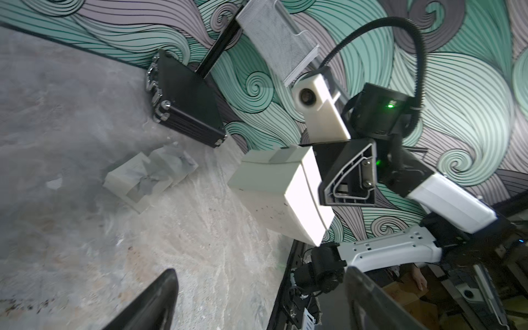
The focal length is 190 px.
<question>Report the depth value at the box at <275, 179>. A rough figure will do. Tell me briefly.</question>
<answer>The depth is 15 cm.</answer>
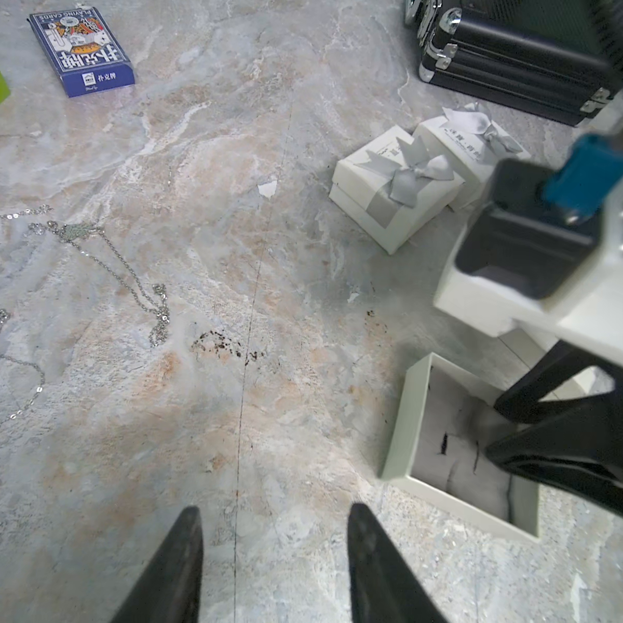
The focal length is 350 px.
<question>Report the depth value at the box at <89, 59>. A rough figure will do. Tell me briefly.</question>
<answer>The depth is 30 cm.</answer>
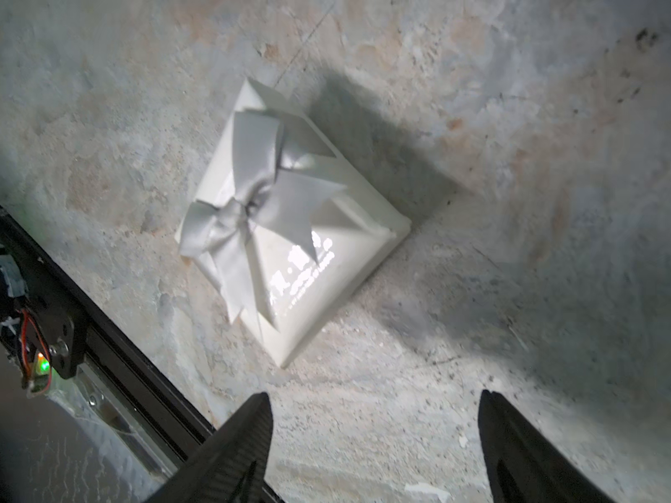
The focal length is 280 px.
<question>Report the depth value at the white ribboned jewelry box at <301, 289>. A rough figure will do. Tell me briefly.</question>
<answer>The depth is 10 cm.</answer>
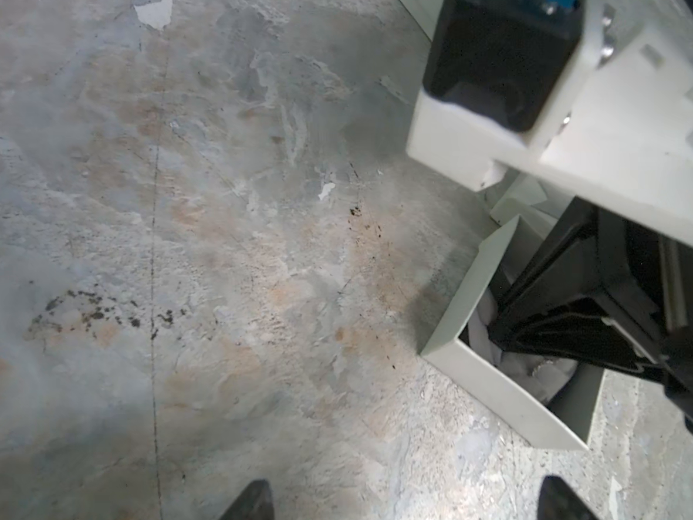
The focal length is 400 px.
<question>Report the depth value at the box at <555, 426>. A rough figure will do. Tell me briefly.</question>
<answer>The depth is 17 cm.</answer>
